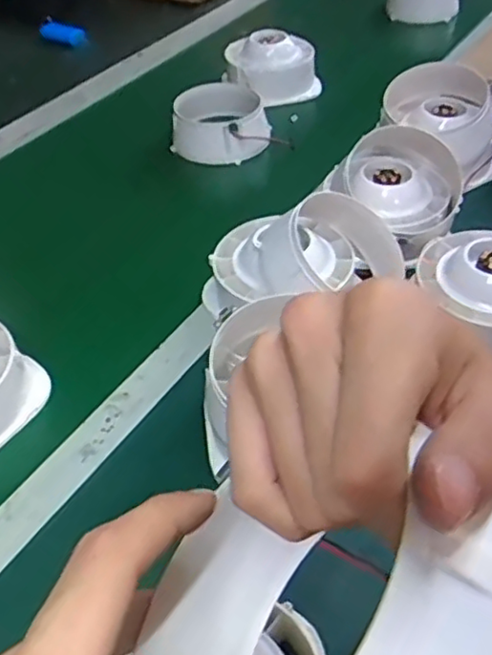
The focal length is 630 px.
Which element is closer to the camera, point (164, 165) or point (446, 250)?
point (446, 250)

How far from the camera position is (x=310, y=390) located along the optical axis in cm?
17.2

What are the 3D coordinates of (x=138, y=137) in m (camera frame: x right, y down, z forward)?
(-0.146, -0.261, 0.897)

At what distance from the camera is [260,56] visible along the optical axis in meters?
0.898

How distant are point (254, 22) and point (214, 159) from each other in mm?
506

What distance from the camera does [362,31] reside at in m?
1.172

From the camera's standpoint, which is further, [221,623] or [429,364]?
[221,623]

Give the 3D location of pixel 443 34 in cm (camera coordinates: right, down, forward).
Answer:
(33.9, -49.8, 108.0)

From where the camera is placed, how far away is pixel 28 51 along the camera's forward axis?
1.079 metres

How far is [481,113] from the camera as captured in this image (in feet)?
2.208

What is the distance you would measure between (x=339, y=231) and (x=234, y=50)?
0.453 metres

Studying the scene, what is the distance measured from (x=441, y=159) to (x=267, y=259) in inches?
8.90

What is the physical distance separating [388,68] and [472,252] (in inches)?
31.35

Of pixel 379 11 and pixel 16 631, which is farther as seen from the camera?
pixel 379 11

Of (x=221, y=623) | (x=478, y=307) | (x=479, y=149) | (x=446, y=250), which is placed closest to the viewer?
(x=221, y=623)

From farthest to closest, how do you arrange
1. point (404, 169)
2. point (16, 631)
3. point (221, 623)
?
point (404, 169) → point (16, 631) → point (221, 623)

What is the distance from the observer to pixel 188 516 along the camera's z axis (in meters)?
0.184

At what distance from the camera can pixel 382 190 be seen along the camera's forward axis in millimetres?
629

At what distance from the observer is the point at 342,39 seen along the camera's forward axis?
120.8cm

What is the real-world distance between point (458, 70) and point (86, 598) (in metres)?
0.702

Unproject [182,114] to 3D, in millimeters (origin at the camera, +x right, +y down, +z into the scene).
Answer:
(-76, -264, 807)

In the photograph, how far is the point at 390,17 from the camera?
3.655ft

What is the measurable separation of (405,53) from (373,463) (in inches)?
46.47
